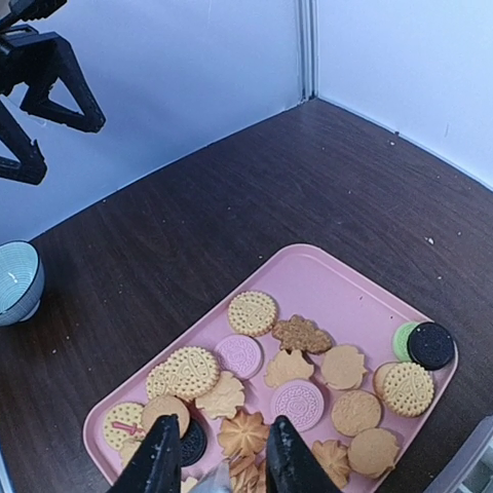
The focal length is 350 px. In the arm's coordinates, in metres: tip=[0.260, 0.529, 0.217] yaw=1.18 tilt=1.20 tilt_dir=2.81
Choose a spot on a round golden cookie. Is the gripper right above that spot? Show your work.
Round golden cookie: pixel (408, 382)
Where the gripper would land: (256, 484)
Offset right in the image ≈ 0.134 m
Offset up in the image ≈ 0.066 m
Image right, in the arm's axes = (cos(yaw), sin(yaw)) = (cos(1.18), sin(1.18)) = (0.381, 0.925)
Image up, in the arm's axes = (-sin(yaw), cos(yaw)) = (-0.925, 0.381)
Move = offset right × image right + offset up × image up = 0.134 × (0.381, 0.925) + 0.066 × (-0.925, 0.381) = (-0.010, 0.149) m
Goal = tip + move = (0.260, 0.529) + (-0.010, 0.149) = (0.250, 0.678) m
Distance to move = √((-0.010)² + 0.149²) = 0.149 m
Lined up (within 0.02 m)? 0.149 ≥ 0.02, so no
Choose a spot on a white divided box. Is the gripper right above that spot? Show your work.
White divided box: pixel (481, 467)
Where the gripper would land: (256, 484)
Offset right in the image ≈ 0.191 m
Offset up in the image ≈ -0.024 m, after correcting for the viewing angle (in raw pixels, the point is above the landing spot)
Image right, in the arm's axes = (cos(yaw), sin(yaw)) = (cos(1.18), sin(1.18)) = (0.381, 0.925)
Image up, in the arm's axes = (-sin(yaw), cos(yaw)) = (-0.925, 0.381)
Move = offset right × image right + offset up × image up = 0.191 × (0.381, 0.925) + (-0.024) × (-0.925, 0.381) = (0.095, 0.168) m
Goal = tip + move = (0.260, 0.529) + (0.095, 0.168) = (0.355, 0.697) m
Distance to move = √(0.095² + 0.168²) = 0.193 m
Lined up (within 0.02 m)? 0.193 ≥ 0.02, so no
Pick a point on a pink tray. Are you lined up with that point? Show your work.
Pink tray: pixel (311, 285)
Where the gripper would land: (256, 484)
Offset right in the image ≈ 0.068 m
Offset up in the image ≈ 0.191 m
Image right, in the arm's axes = (cos(yaw), sin(yaw)) = (cos(1.18), sin(1.18)) = (0.381, 0.925)
Image up, in the arm's axes = (-sin(yaw), cos(yaw)) = (-0.925, 0.381)
Move = offset right × image right + offset up × image up = 0.068 × (0.381, 0.925) + 0.191 × (-0.925, 0.381) = (-0.151, 0.136) m
Goal = tip + move = (0.260, 0.529) + (-0.151, 0.136) = (0.109, 0.665) m
Distance to move = √((-0.151)² + 0.136²) = 0.203 m
Lined up (within 0.02 m)? 0.203 ≥ 0.02, so no
